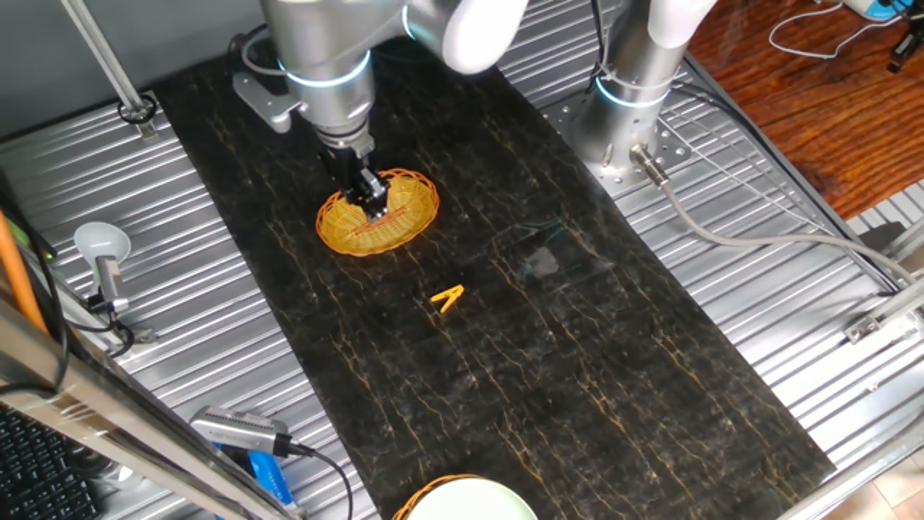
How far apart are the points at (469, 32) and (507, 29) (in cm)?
5.2
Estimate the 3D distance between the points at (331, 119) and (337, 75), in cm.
6.9
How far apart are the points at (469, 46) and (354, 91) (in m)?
0.157
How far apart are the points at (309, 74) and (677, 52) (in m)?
0.575
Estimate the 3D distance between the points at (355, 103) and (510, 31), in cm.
19.5
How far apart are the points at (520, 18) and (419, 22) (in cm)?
10.4
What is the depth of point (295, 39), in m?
0.657
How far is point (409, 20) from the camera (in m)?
0.677
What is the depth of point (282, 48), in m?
0.679
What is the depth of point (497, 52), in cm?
68.8
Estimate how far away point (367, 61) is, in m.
0.757
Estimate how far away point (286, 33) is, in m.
0.654
